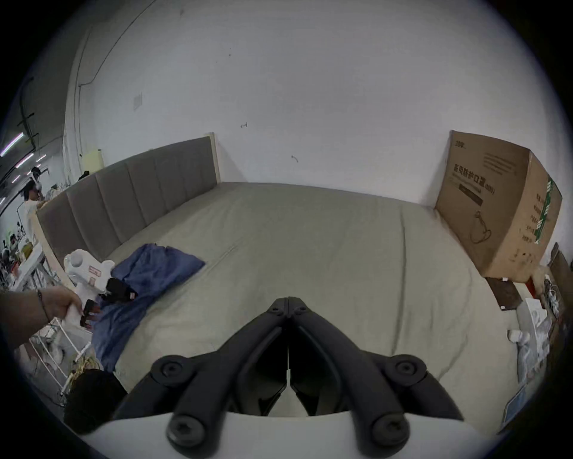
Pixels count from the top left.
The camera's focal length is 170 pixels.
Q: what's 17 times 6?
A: 17 times 6 is 102.
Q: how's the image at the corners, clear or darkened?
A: The corners are darkened to black by heavy vignetting.
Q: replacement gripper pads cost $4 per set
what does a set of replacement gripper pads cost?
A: $4 per set
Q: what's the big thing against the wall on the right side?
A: It's a brown cardboard box.
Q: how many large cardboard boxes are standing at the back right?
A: There is one large box there.
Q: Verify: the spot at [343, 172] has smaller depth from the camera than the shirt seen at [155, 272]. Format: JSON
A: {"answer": false}
